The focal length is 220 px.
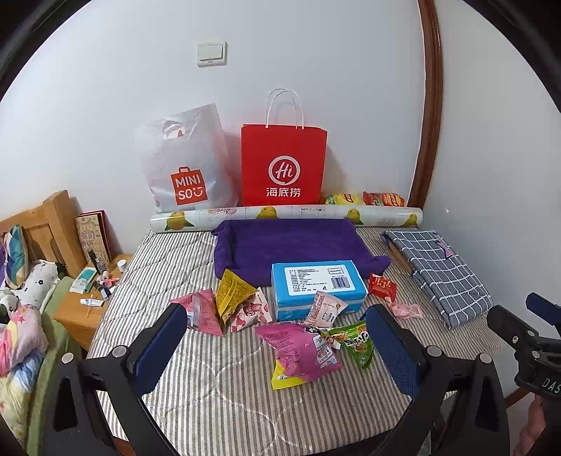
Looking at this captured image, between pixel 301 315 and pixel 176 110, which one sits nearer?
pixel 301 315

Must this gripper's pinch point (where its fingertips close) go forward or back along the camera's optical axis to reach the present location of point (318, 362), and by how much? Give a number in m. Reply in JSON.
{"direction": "forward", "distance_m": 0.126}

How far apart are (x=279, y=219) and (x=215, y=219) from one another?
0.558 feet

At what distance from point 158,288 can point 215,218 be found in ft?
0.785

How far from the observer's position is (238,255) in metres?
0.488

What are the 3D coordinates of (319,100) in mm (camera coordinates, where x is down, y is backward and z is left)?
(-451, -559, -134)

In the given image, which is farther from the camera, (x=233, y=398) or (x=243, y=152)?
(x=243, y=152)

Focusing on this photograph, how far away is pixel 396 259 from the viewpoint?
510 millimetres

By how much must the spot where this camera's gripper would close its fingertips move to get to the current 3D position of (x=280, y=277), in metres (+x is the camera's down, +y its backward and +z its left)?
(0.022, -0.227, -0.007)

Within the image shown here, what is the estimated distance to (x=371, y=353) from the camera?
0.894 ft

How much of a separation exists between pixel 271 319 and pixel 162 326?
265 millimetres

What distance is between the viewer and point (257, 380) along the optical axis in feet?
0.858

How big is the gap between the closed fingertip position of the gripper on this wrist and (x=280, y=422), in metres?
0.211

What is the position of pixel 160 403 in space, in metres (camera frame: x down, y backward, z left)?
(0.224, -0.206, 0.163)

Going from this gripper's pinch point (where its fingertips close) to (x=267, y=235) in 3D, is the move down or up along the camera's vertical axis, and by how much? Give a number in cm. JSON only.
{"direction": "up", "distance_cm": 5.6}

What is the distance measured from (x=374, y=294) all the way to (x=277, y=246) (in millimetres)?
256

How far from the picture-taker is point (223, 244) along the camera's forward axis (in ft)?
1.538

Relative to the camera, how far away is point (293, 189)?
594 mm

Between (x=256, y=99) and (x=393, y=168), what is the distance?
563 millimetres

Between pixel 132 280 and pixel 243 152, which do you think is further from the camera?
pixel 243 152

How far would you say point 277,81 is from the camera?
51.1cm

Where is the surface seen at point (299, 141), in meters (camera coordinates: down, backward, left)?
(-0.268, -0.516, -0.059)

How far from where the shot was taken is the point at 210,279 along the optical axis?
42.9cm

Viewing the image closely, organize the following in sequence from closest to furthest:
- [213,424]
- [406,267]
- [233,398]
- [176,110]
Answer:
1. [213,424]
2. [233,398]
3. [406,267]
4. [176,110]

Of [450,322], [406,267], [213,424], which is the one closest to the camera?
[213,424]

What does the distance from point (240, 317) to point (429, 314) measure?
38.2 cm

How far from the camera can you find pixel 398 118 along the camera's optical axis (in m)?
0.602
